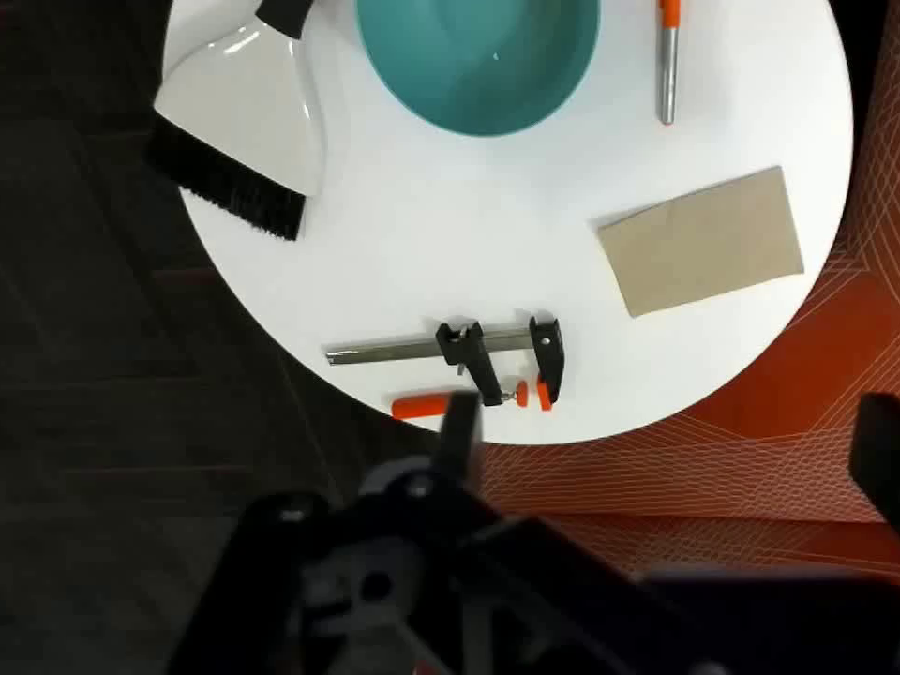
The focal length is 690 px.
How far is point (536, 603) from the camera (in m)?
0.083
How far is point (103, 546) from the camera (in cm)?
228.7
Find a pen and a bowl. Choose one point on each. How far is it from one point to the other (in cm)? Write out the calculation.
Pen: at (669, 71), depth ≈ 54.5 cm
Bowl: at (479, 66), depth ≈ 54.5 cm
Offset in the image plane ≈ 15.1 cm
Depth offset = 54.5 - 54.5 = 0.0 cm
Total distance = sqrt(offset in the image plane^2 + depth offset^2) = sqrt(15.1^2 + 0.0^2) = 15.1 cm
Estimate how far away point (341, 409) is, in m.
1.817
